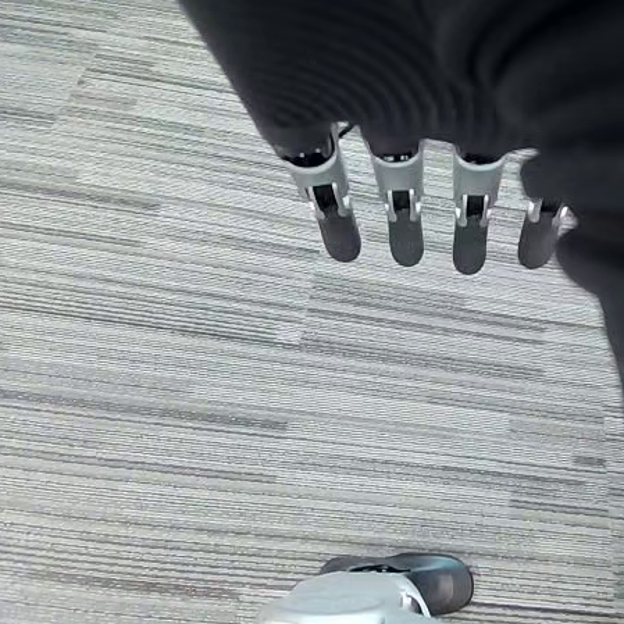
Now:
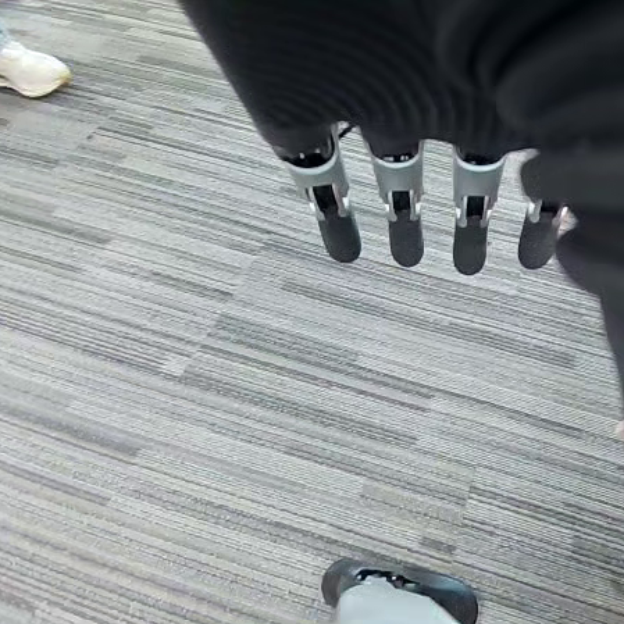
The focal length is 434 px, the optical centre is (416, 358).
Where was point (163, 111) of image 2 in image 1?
[158, 43]
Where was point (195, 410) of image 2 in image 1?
[327, 376]
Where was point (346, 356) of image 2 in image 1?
[453, 299]
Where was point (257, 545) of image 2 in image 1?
[429, 488]
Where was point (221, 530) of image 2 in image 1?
[392, 481]
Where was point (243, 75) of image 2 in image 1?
on the gripper
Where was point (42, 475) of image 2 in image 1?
[192, 467]
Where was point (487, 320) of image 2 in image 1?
hidden
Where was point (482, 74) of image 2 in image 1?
on the gripper
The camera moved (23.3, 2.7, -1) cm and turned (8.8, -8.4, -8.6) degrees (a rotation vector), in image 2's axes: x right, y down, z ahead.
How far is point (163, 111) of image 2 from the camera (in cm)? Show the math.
Same point in image 1: (158, 43)
Lens distortion: small
Corrected for the turn = (158, 43) rotated by (-8.8, 8.4, 8.6) degrees = (293, 126)
Shift in x = 293 - 163 = 130 px
Pixels from centre = 293 - 416 = -123 px
Depth = (focal length * move right - pixels from centre * move ahead) / shift = (434 * 23.3 - (-123) * (-1)) / 130 = (10112.2 - 123) / 130 = 9989.2 / 130 = 76.8 cm
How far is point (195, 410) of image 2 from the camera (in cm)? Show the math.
Same point in image 1: (327, 376)
Lens distortion: small
Corrected for the turn = (327, 376) rotated by (-8.8, 8.4, 8.6) degrees = (384, 434)
Shift in x = 384 - 195 = 189 px
Pixels from centre = 384 - 416 = -32 px
Depth = (focal length * move right - pixels from centre * move ahead) / shift = (434 * 23.3 - (-32) * (-1)) / 189 = (10112.2 - 32) / 189 = 10080.2 / 189 = 53.3 cm
